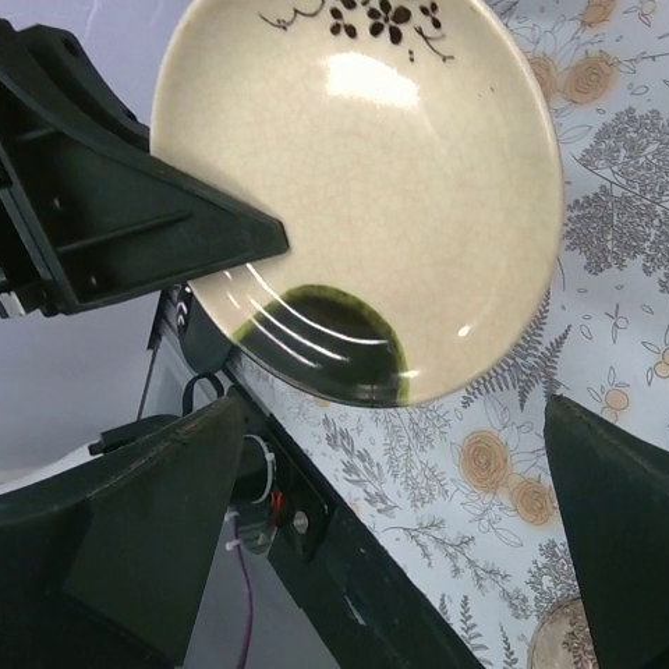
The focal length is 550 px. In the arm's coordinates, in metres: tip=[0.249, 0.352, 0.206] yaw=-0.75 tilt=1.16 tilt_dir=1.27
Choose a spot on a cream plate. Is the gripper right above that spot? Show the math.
Cream plate: pixel (386, 126)
Spot straight below the gripper: (657, 403)
Gap right in the picture ≈ -0.015 m
Gap up in the picture ≈ 0.091 m
Picture right, in the arm's axes = (cos(yaw), sin(yaw)) = (cos(-0.75), sin(-0.75)) = (0.732, -0.682)
Picture up, in the arm's axes = (-sin(yaw), cos(yaw)) = (0.682, 0.732)
Move = gap right · picture right + gap up · picture up = -0.015 · (0.732, -0.682) + 0.091 · (0.682, 0.732) = (0.051, 0.077) m
New position = tip + move = (0.249, 0.352) + (0.051, 0.077) = (0.300, 0.429) m
Distance to move = √(0.051² + 0.077²) = 0.092 m
Lined up (within 0.02 m)? 0.092 ≥ 0.02, so no
